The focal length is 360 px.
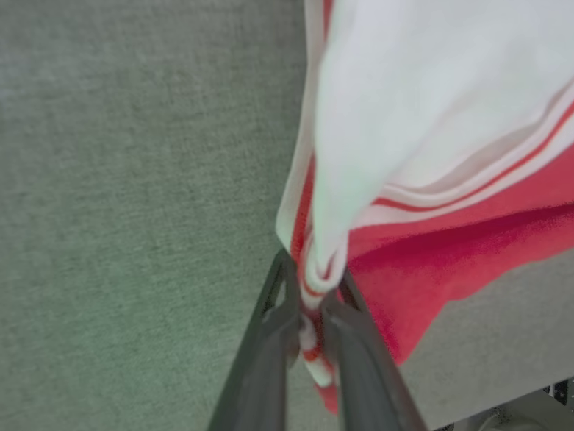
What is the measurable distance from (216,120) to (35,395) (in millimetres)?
101

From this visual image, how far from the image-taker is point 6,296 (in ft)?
0.33

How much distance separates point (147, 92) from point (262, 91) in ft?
0.09

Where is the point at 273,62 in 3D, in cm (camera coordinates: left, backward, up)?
(0.3, -8.9, 3.8)

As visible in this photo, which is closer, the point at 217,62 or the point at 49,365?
the point at 217,62

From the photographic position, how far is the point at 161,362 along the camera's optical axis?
0.12 m

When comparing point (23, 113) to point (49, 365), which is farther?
point (49, 365)

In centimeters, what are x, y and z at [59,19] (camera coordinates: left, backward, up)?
(5.1, -8.1, 4.4)

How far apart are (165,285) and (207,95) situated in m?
0.05

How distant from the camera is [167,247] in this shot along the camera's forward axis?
10.2 centimetres

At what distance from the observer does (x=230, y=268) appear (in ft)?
0.35

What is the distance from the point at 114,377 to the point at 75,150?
2.77 inches

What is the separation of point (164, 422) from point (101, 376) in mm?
27

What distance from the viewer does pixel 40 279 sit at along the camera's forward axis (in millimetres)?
100

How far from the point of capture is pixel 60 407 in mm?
117

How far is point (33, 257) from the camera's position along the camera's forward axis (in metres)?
0.10

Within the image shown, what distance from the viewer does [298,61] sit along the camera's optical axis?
90 mm

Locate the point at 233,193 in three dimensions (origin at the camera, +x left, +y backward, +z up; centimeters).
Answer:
(1.4, -9.9, 0.6)

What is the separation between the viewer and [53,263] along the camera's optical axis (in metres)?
0.10

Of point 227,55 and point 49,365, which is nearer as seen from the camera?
point 227,55
